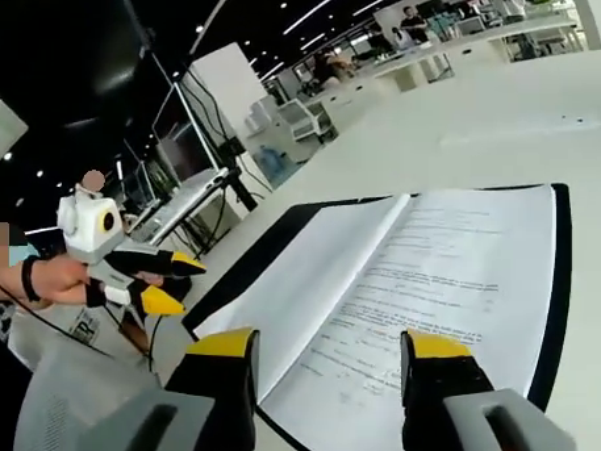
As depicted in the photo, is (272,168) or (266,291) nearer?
(266,291)

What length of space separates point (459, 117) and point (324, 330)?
507 millimetres

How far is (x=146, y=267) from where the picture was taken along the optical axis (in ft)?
1.048

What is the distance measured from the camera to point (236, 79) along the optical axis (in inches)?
164.23

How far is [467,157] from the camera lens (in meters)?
0.347

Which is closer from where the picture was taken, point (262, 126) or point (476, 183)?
point (476, 183)

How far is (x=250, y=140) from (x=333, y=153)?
12.304ft

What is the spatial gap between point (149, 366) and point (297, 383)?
31.2 centimetres

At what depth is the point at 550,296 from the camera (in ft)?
0.431

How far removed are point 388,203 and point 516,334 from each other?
251mm

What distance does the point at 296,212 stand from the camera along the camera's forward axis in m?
0.541

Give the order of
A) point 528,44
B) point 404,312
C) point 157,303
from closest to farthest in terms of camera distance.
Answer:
point 404,312 → point 157,303 → point 528,44

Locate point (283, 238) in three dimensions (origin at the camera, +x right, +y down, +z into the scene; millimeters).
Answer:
(-29, 22, 472)

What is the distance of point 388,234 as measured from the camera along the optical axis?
0.982 feet

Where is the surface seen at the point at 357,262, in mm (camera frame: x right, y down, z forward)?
(61, 40, 294)

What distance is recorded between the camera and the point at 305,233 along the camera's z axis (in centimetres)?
44.1

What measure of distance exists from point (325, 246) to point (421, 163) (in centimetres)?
21.1

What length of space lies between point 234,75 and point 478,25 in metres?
3.977

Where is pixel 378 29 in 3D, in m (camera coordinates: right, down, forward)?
(1.425, -3.784, 4.235)

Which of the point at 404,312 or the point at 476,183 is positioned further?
the point at 476,183

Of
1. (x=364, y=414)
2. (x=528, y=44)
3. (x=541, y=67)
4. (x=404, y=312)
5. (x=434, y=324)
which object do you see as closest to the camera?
(x=364, y=414)

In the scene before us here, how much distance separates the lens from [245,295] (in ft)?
1.267

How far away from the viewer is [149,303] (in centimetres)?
25.7
